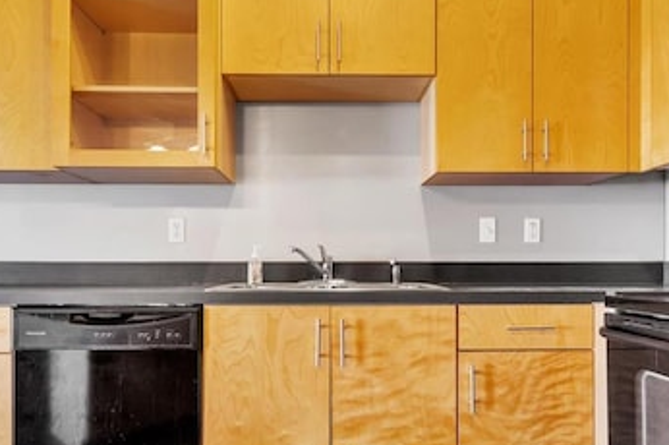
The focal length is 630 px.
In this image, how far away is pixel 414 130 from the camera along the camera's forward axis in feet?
8.78

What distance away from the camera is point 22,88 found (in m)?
2.30

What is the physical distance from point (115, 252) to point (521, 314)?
1.62 m

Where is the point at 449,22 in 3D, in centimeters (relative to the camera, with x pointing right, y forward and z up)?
(41, 234, 71)

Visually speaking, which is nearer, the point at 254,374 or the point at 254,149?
the point at 254,374

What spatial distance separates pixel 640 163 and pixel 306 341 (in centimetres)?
136

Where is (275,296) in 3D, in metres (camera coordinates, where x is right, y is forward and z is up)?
(-0.19, 2.04, -0.24)

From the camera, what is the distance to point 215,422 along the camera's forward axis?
6.56 ft

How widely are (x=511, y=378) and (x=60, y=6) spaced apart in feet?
6.43

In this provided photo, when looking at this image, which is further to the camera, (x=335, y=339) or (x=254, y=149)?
(x=254, y=149)

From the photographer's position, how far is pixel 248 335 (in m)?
2.02

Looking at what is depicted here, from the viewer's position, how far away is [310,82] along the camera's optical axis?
2.41m

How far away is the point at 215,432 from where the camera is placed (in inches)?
78.6

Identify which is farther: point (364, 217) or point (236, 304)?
point (364, 217)

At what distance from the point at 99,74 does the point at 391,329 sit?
1524 millimetres

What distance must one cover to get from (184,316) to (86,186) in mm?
952

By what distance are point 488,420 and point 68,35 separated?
191 centimetres

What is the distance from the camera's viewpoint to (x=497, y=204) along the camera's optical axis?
2679mm

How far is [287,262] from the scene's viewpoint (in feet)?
8.58

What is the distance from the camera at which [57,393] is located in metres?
1.97

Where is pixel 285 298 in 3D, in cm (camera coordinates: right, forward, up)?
(-16, 204, -25)
